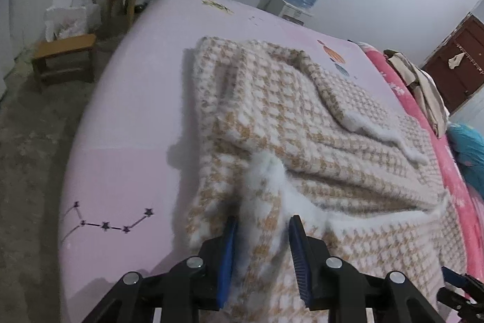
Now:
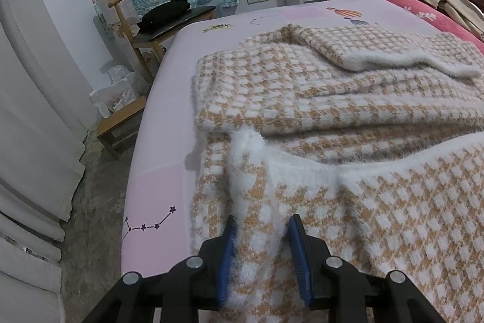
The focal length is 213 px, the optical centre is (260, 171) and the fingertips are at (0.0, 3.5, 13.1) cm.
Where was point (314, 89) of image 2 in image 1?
[320, 135]
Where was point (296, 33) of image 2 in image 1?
[304, 62]
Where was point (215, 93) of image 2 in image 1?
[239, 97]
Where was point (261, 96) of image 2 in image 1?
[276, 120]
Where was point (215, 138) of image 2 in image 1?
[225, 148]
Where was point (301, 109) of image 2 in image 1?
[313, 153]
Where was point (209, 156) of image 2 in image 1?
[217, 167]
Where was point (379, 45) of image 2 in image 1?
[367, 112]
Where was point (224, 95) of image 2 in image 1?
[247, 104]
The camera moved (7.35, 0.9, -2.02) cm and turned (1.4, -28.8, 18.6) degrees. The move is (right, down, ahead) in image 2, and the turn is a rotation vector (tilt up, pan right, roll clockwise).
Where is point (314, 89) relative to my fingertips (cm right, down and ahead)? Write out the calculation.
In image 1: (320, 135)
Lens distortion: small
With the camera's turn undone = (320, 135) rotated by (-1.4, 28.8, -18.6) degrees = (444, 86)
Shift in x = 444 − 314 = 130 px
Pixels from centre = 444 − 260 = 184 px
Depth = (focal length × move right − pixels from centre × move ahead) ÷ shift = (213 × 7.35 − 184 × (-2.02)) ÷ 130 = (1565.55 − (-371.68)) ÷ 130 = 1937.23 ÷ 130 = 14.9 cm
Right of the camera ≈ 4.1 cm
Down from the camera ≈ -6.2 cm
From the fingertips = (right, down, depth) − fingertips = (4.1, -6.2, 14.9) − (0.0, 3.5, 13.1) = (4.1, -9.7, 1.8) cm
Between the fingers? no
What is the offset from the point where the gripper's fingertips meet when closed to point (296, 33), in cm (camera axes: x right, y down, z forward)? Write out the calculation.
In image 1: (304, 62)
Lens distortion: large, but it has little effect on this depth
With the camera's turn undone = (304, 62) rotated by (-1.4, 28.8, -18.6) degrees = (386, 16)
Shift in x = 386 − 296 = 90 px
Pixels from centre = 386 − 260 = 126 px
Depth = (focal length × move right − pixels from centre × move ahead) ÷ shift = (213 × 7.35 − 126 × (-2.02)) ÷ 90 = (1565.55 − (-254.52)) ÷ 90 = 1820.07 ÷ 90 = 20.2 cm
Right of the camera ≈ 4.1 cm
Down from the camera ≈ -15.7 cm
From the fingertips = (right, down, depth) − fingertips = (4.1, -15.7, 20.2) − (0.0, 3.5, 13.1) = (4.1, -19.2, 7.1) cm
Between the fingers? no
